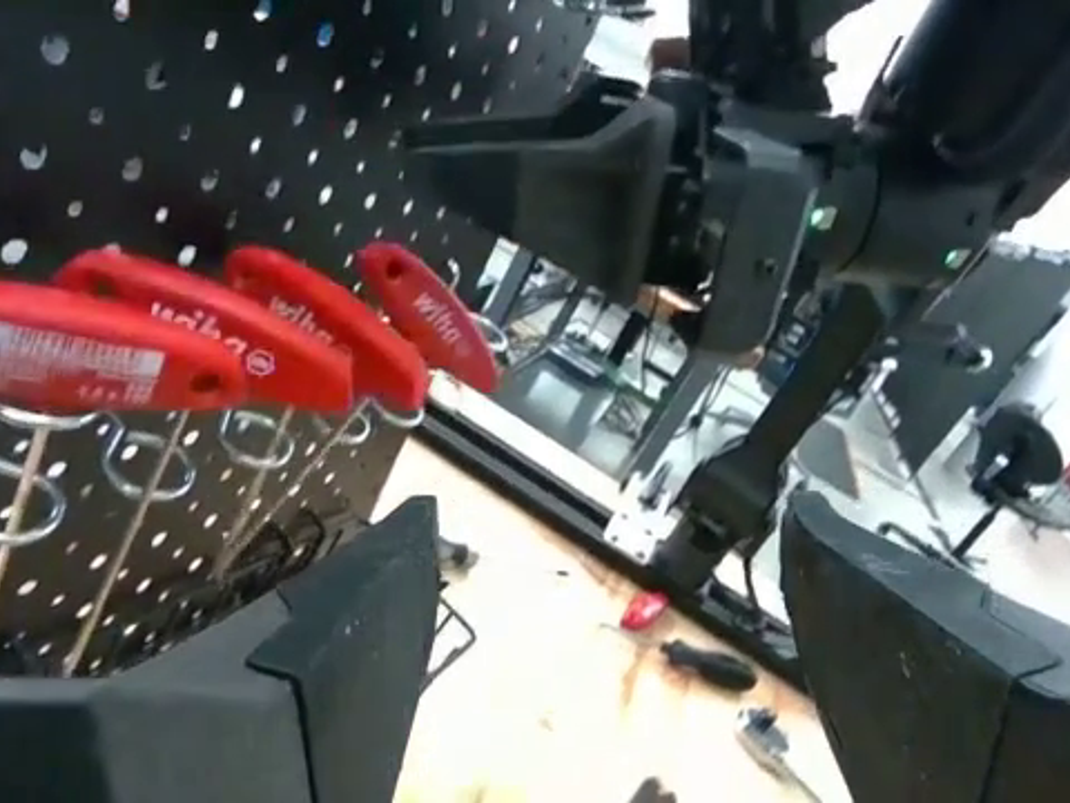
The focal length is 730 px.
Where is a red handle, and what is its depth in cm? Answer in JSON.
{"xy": [41, 346], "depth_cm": 14.8}
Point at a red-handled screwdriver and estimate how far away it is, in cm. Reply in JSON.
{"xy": [268, 277], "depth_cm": 21.5}
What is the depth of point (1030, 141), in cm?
23.1
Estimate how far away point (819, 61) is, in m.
0.220
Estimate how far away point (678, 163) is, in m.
0.216
